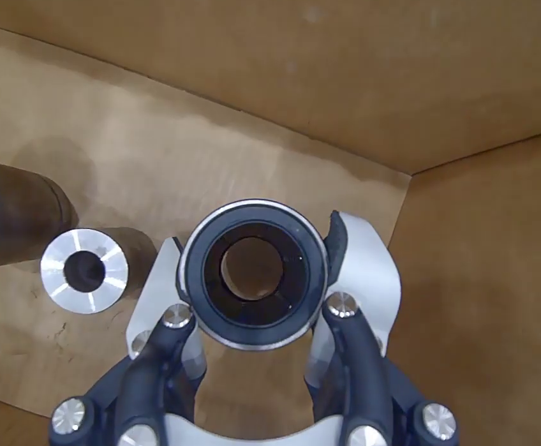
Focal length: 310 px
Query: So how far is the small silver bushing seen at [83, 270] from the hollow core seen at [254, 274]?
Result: 9.0 cm.
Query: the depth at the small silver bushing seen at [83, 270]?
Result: 13.4 cm.
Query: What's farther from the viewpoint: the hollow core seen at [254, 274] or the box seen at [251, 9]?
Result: The hollow core.
